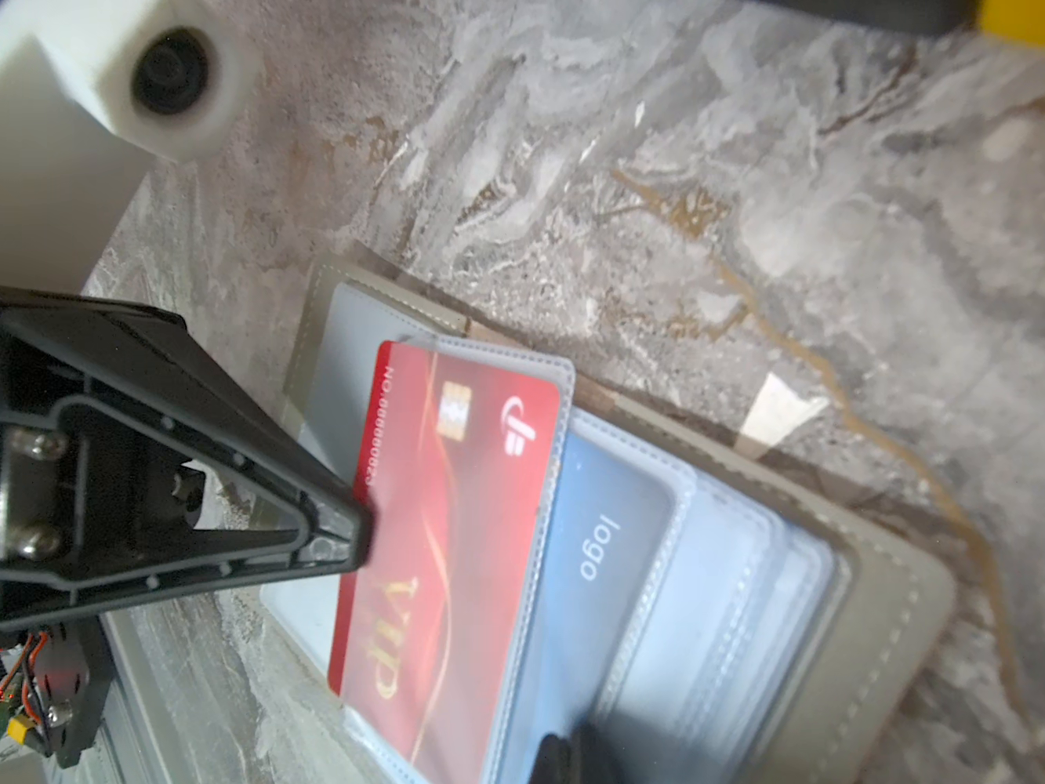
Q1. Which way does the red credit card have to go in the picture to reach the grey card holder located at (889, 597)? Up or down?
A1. down

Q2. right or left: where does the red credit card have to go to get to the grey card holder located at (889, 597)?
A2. right

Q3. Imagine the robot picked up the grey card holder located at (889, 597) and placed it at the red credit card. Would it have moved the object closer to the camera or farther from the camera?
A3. farther

